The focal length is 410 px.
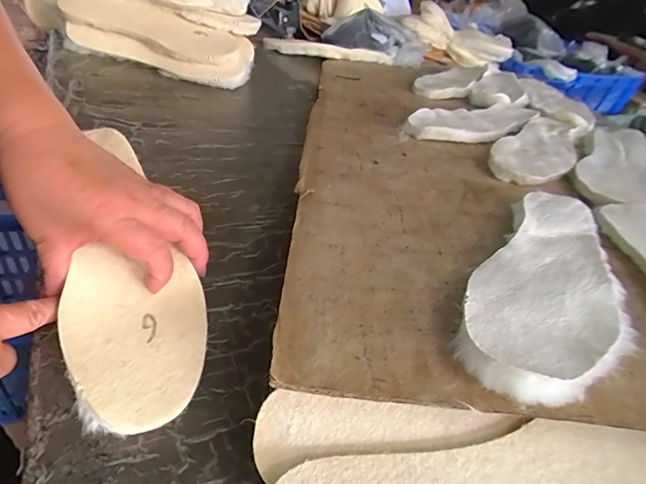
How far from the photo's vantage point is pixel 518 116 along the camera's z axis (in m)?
0.672

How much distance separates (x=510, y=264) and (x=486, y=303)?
6.2cm

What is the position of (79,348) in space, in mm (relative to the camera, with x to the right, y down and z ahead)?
(-160, 70, 267)

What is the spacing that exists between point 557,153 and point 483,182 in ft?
0.466

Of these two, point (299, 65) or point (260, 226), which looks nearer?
point (260, 226)

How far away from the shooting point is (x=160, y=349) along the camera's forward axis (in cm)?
28.1

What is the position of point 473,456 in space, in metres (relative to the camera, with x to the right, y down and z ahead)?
(0.084, 0.120, 0.228)

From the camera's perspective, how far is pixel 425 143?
563 millimetres

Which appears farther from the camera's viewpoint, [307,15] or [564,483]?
[307,15]

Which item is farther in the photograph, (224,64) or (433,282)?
(224,64)

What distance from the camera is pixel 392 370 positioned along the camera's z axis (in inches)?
9.59

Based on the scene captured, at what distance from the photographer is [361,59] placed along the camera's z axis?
34.71 inches

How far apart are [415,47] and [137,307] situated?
3.001 ft

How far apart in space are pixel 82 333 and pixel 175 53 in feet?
1.752

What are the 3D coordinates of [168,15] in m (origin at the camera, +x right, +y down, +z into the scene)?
(-0.255, -0.374, 0.673)

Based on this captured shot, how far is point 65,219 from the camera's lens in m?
0.266

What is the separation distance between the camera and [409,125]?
0.568m

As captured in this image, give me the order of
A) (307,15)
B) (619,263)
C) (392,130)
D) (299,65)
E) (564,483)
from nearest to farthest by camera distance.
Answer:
(564,483)
(619,263)
(392,130)
(299,65)
(307,15)

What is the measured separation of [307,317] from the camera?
27.3 centimetres

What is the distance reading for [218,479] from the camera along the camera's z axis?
9.70 inches

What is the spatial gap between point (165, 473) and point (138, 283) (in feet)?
0.441

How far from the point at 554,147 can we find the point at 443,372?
44.7cm

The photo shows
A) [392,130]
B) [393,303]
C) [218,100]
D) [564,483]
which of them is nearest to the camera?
[564,483]
